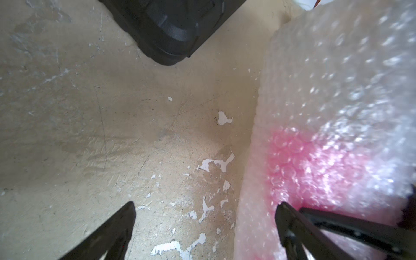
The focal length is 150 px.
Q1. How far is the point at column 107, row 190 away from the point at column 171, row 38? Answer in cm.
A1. ~15.6 cm

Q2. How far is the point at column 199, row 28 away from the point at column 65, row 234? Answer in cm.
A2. ~22.1 cm

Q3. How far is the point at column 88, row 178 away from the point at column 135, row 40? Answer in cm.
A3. ~14.7 cm

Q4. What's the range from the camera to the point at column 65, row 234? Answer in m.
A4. ~0.131 m

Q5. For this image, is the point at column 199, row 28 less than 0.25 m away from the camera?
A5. yep

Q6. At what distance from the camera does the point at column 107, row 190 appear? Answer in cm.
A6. ~14.9 cm

